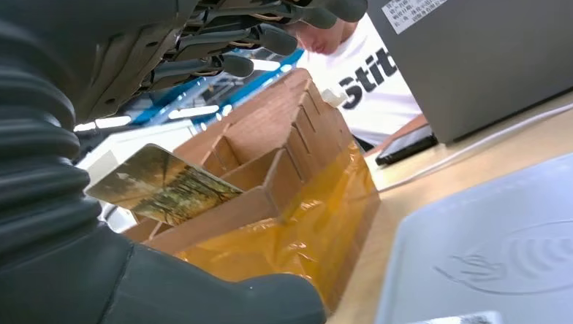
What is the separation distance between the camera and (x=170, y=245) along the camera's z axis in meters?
0.157

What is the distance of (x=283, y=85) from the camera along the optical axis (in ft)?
0.764

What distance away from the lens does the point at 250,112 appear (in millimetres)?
246

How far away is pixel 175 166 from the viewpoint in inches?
4.78

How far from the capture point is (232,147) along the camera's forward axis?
0.251m
